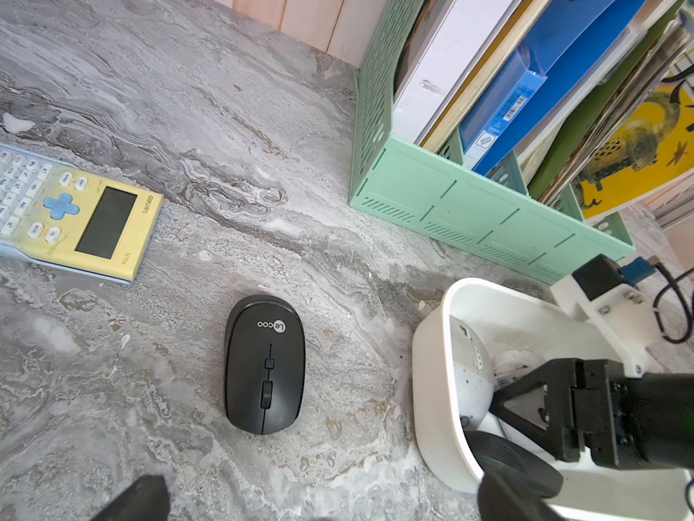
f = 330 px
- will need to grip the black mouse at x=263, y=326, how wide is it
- Around 5.4 centimetres, I'd say.
